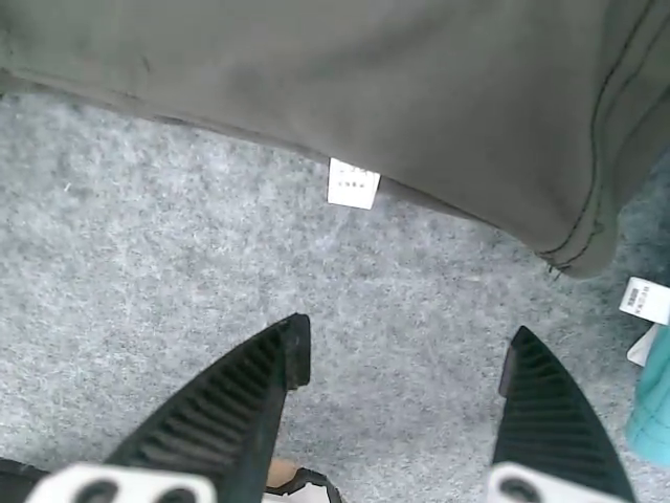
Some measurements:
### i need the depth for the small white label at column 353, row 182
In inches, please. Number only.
6.0

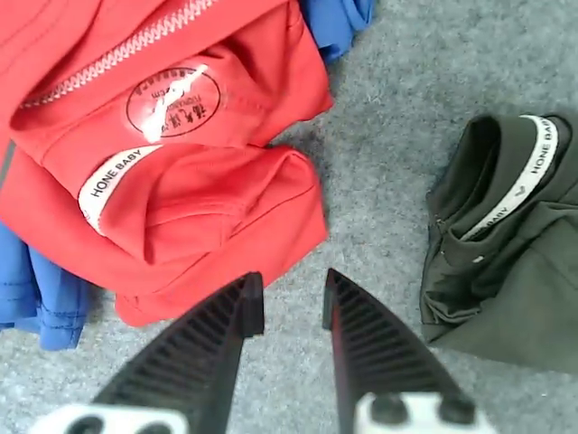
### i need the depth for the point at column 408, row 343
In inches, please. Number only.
3.8

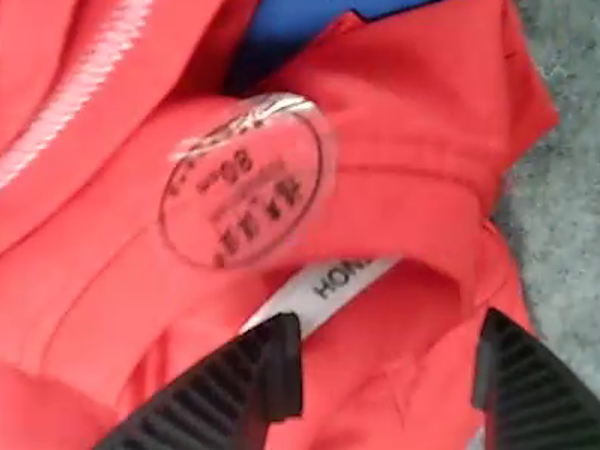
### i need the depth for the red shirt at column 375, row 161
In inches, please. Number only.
5.7

